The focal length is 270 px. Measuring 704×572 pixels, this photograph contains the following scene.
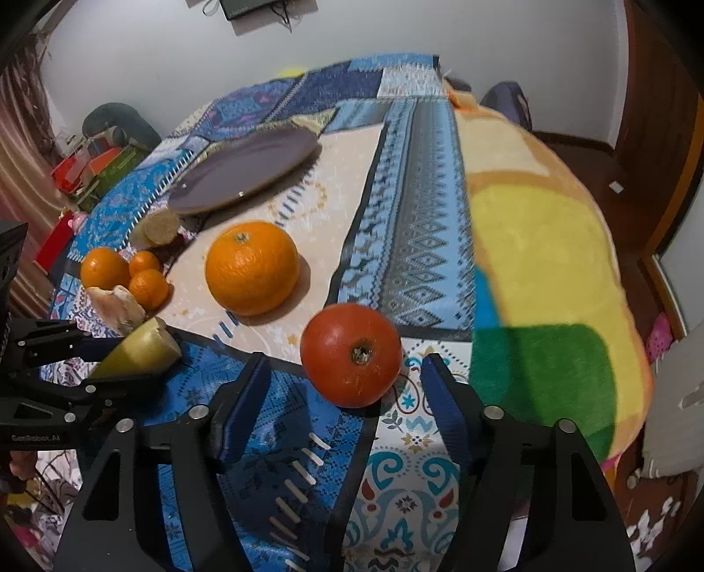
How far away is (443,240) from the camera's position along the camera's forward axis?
171 mm

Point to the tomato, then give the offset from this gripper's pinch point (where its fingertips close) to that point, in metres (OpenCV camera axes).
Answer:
(352,354), offset (0.002, -0.011, -0.023)

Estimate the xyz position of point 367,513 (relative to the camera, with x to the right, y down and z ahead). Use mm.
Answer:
(9, 88, 82)

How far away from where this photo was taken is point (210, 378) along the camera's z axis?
0.145m

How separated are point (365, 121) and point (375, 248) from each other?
0.776 feet

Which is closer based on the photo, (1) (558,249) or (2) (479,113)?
(1) (558,249)

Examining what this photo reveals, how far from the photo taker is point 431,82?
356 millimetres

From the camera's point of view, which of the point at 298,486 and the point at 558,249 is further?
the point at 558,249

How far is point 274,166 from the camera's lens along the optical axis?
10.84 inches

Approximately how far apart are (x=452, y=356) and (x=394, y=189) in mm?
144

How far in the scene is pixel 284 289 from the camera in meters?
0.159

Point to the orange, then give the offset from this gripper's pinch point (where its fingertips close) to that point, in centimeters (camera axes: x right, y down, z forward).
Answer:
(252, 267), offset (-5.2, -5.0, 1.6)

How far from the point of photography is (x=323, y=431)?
0.399ft

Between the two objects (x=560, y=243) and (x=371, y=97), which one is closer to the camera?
(x=560, y=243)

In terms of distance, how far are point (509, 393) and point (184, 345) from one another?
0.650 ft

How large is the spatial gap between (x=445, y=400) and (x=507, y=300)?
0.086m

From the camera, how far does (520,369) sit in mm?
114

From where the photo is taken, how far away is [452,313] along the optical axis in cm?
14.1

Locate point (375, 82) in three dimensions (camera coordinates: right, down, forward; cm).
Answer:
(6.0, -39.3, 40.0)
